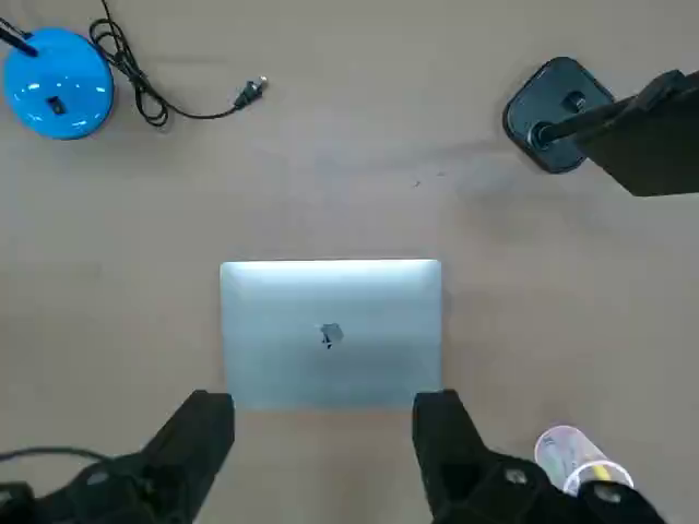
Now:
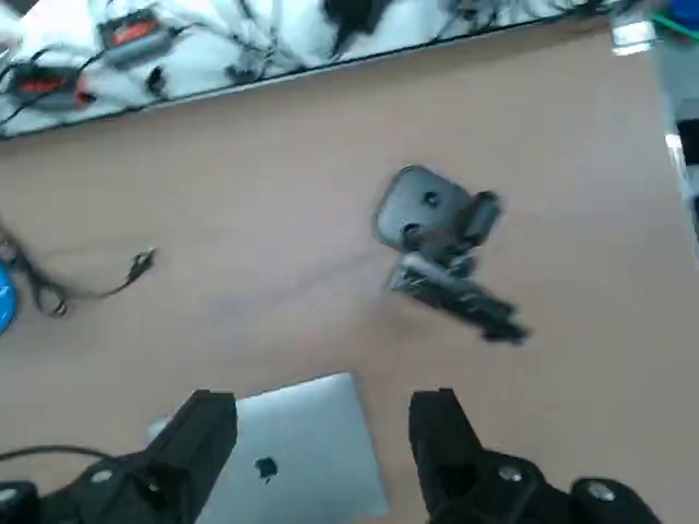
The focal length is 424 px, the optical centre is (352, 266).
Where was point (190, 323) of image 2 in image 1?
[287, 170]
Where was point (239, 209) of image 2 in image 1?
[367, 60]
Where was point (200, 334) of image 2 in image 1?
[294, 184]
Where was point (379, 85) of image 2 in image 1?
out of view
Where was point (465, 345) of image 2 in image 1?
[560, 265]
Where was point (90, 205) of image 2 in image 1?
[209, 15]
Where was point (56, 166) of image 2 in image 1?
out of view
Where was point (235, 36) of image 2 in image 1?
out of view
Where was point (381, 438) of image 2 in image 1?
[449, 334]
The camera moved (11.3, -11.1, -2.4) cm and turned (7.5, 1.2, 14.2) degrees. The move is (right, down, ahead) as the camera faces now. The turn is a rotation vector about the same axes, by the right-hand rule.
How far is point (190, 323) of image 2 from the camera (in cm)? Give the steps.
Same point in image 1: (287, 170)
Lens distortion: small
With the camera's turn undone = (287, 170) rotated by (-7.5, -1.2, -14.2) degrees = (265, 246)
Parallax in y = 246 - 323 = -77 px
Pixels from centre = 246 - 266 = -20 px
Depth = (focal length * move down - pixels from centre * move ahead) / parallax = (424 * (-11.1) - (-20) * (-2.4)) / (-77) = (-4706.4 - 48) / (-77) = -4754.4 / (-77) = 61.7 cm
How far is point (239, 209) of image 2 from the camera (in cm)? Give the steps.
Same point in image 1: (367, 60)
Lens distortion: small
With the camera's turn undone = (367, 60) rotated by (-7.5, -1.2, -14.2) degrees = (316, 128)
Parallax in y = 128 - 209 = -81 px
Pixels from centre = 128 - 266 = -138 px
Depth = (focal length * move down - pixels from centre * move ahead) / parallax = (424 * (-11.1) - (-138) * (-2.4)) / (-81) = (-4706.4 - 331.2) / (-81) = -5037.6 / (-81) = 62.2 cm
